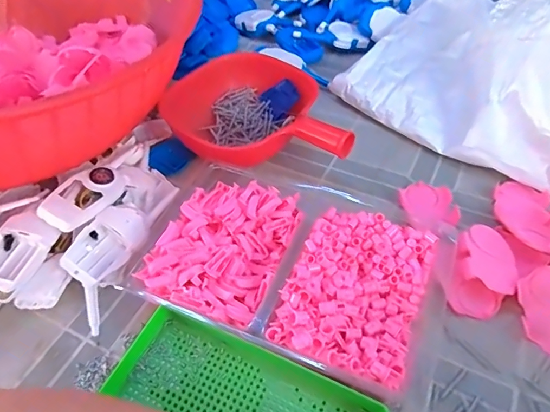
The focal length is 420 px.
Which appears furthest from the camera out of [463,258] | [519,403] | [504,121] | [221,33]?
[221,33]

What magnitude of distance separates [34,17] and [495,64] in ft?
2.699

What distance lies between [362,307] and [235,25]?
2.173ft

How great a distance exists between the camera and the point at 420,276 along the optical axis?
0.449 metres

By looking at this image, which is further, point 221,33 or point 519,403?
point 221,33

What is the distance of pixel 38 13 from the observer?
2.672 feet

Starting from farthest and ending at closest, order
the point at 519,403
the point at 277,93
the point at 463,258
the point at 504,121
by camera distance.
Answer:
the point at 277,93
the point at 504,121
the point at 463,258
the point at 519,403

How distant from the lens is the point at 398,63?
27.02 inches

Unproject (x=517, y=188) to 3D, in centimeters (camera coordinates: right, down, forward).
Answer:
(32.4, -2.4, 56.6)

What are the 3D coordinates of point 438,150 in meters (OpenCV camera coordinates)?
(0.235, -0.080, 0.609)

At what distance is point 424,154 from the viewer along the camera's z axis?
62.6cm

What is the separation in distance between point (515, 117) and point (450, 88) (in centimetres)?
11.4

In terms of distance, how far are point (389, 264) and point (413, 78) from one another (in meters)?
0.347

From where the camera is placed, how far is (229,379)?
16.47 inches

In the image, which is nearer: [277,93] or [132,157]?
[132,157]

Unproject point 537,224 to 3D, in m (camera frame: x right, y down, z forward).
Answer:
(0.316, 0.023, 0.512)

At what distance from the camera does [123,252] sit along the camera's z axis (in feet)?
1.648

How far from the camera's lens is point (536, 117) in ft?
1.735

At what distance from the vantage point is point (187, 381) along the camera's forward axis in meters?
0.417

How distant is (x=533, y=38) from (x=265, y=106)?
36.8cm

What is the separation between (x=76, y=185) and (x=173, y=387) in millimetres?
286

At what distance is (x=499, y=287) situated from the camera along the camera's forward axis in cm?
45.2

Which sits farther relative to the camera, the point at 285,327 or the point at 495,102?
the point at 495,102
